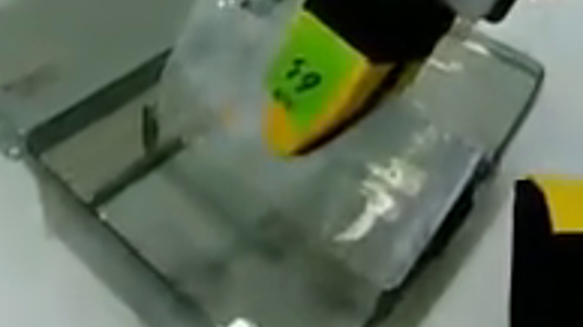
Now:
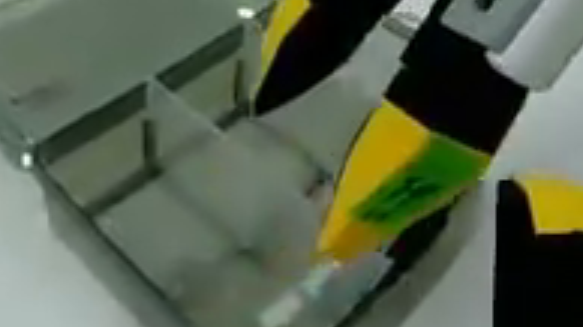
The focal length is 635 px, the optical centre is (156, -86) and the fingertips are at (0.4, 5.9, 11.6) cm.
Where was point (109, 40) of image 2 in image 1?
[101, 24]
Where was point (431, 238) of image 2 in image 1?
[450, 233]
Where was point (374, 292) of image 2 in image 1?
[397, 290]
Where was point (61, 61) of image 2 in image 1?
[52, 47]
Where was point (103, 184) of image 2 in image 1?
[104, 174]
